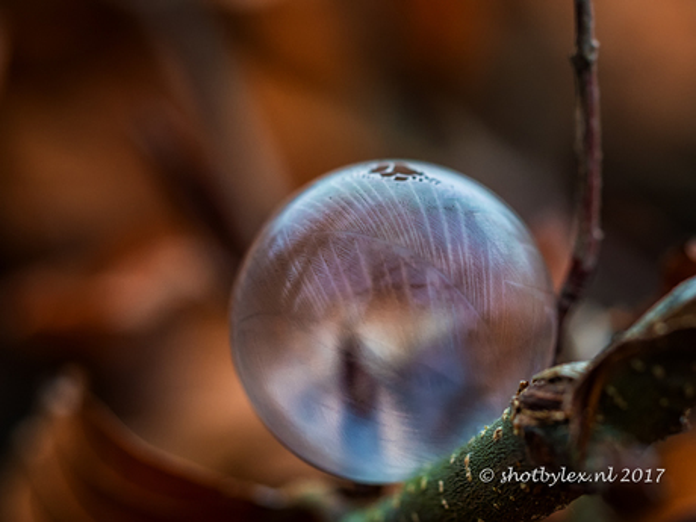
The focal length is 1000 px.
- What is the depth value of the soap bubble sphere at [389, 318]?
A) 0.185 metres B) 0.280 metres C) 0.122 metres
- C) 0.122 metres
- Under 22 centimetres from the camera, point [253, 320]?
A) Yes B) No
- A) Yes
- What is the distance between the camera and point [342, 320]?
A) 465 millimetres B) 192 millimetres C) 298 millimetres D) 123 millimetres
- D) 123 millimetres
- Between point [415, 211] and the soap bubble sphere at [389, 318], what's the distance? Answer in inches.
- 0.5 inches.
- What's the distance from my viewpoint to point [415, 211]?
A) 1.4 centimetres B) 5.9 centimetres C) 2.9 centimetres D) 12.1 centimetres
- D) 12.1 centimetres
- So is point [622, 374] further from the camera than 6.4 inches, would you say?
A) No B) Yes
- A) No
